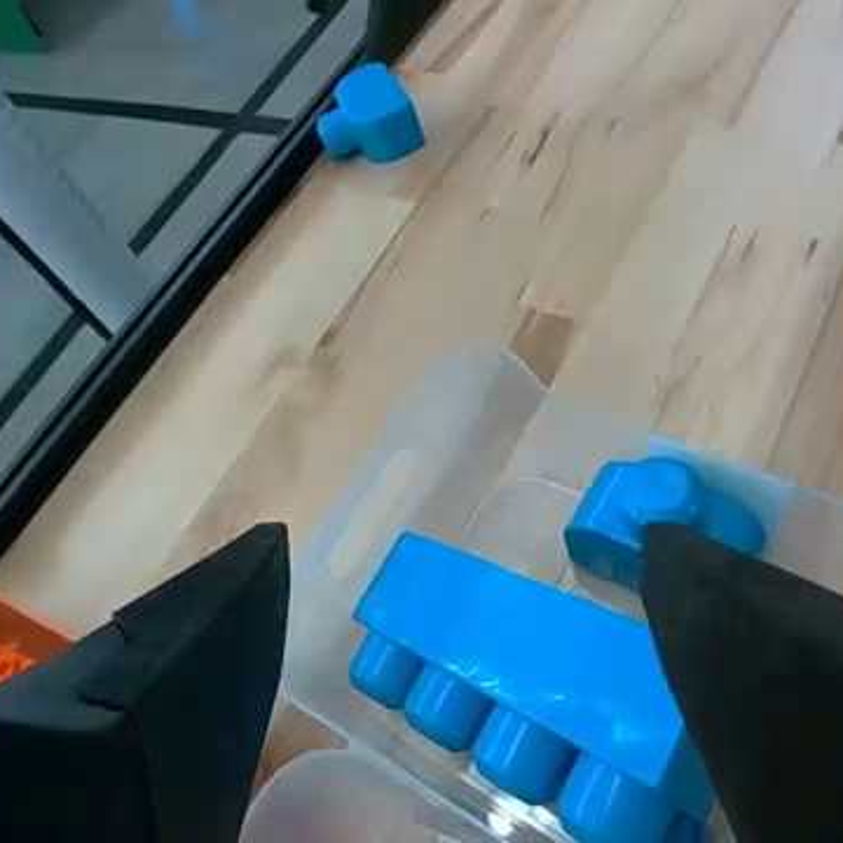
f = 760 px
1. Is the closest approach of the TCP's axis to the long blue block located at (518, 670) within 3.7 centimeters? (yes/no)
no
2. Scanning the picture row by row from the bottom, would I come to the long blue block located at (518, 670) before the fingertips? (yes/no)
yes
